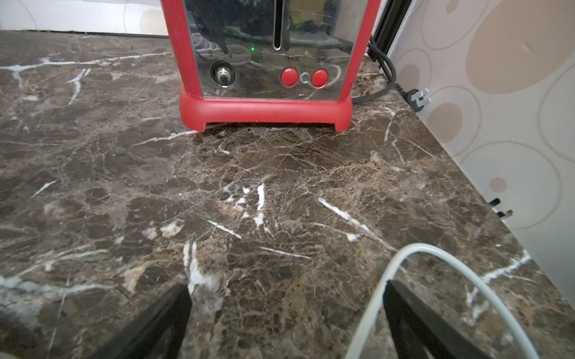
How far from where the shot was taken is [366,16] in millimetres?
154

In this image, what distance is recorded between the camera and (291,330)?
12.9cm

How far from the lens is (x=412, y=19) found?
0.364 meters

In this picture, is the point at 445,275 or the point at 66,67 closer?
the point at 445,275

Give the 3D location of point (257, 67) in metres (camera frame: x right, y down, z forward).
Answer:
(-0.025, -0.087, 0.169)

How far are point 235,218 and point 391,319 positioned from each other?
12.1cm

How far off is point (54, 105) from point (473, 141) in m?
0.509

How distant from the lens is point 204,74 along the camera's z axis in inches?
6.59

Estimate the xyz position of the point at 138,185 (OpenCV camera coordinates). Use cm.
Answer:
(-12.7, 0.6, 17.3)

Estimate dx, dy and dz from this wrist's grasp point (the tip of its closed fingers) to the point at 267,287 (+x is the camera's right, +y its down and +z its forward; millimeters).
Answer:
(-14, 21, 46)

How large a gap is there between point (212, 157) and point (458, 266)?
230 millimetres

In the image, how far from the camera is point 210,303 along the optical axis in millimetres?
132

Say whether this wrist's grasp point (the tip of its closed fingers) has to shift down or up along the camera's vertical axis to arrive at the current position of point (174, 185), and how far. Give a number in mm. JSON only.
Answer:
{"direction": "up", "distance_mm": 44}

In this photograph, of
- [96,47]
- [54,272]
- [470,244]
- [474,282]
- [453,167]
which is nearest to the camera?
[54,272]

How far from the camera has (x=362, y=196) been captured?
0.638 ft

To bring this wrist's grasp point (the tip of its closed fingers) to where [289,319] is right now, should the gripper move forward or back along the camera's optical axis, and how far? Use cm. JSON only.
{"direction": "forward", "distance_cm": 3.7}

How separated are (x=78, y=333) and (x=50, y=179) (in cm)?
12.2

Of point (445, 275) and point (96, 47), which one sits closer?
point (445, 275)

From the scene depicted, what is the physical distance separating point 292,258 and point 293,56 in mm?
152

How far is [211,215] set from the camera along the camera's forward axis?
16.5 centimetres

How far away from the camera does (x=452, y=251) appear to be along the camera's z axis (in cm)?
17.3

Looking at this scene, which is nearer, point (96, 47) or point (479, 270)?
point (479, 270)

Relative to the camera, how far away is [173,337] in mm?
84

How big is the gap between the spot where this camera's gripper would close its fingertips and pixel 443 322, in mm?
60

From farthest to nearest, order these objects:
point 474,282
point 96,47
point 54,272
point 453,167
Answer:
point 96,47
point 453,167
point 474,282
point 54,272

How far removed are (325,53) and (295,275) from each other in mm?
168

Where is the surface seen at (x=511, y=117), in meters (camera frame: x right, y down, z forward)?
(0.267, -0.068, 0.238)
